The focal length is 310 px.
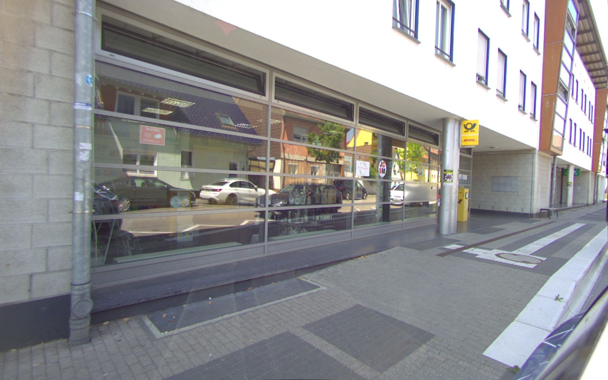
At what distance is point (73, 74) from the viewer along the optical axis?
2.70 metres

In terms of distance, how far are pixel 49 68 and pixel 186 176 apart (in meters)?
8.66

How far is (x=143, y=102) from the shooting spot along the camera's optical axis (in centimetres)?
691

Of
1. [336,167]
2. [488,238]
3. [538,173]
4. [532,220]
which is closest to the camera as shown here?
[336,167]

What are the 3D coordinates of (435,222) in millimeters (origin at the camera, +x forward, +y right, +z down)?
(10432, 4499, 1153)

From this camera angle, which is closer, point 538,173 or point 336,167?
point 336,167

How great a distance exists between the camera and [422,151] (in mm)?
14666

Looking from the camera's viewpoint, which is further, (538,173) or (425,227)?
(538,173)

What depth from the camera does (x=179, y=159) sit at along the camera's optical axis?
30.0ft

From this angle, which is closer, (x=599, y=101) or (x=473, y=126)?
(x=473, y=126)

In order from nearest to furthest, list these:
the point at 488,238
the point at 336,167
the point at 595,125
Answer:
the point at 336,167 → the point at 488,238 → the point at 595,125

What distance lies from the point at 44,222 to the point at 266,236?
5214 mm

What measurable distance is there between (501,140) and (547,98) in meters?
3.92

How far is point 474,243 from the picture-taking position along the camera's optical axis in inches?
277

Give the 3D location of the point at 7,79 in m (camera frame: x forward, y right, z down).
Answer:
(2.46, -2.28, -0.80)

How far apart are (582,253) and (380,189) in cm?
461

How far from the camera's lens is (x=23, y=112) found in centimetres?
252

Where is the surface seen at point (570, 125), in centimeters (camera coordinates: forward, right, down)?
(1873, 1611, -349)

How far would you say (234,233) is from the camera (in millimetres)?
8007

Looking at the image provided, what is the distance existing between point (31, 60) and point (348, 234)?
5744 millimetres

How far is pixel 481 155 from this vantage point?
15632 mm

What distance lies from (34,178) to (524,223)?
13870mm

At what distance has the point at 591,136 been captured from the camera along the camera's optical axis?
2566cm
